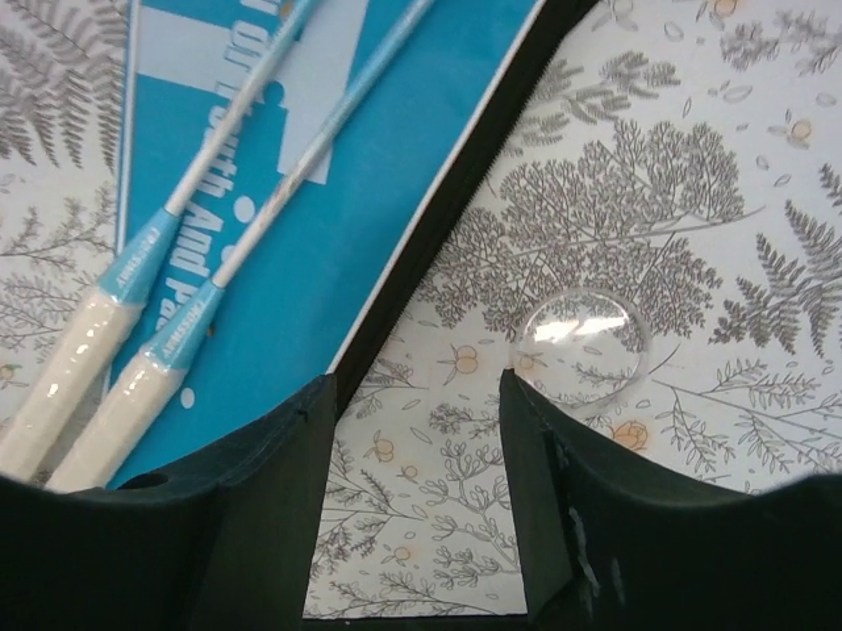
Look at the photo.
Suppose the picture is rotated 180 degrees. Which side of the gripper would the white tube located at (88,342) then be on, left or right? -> right
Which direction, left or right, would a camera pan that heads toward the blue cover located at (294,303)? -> left
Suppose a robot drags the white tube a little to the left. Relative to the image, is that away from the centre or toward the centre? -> away from the centre
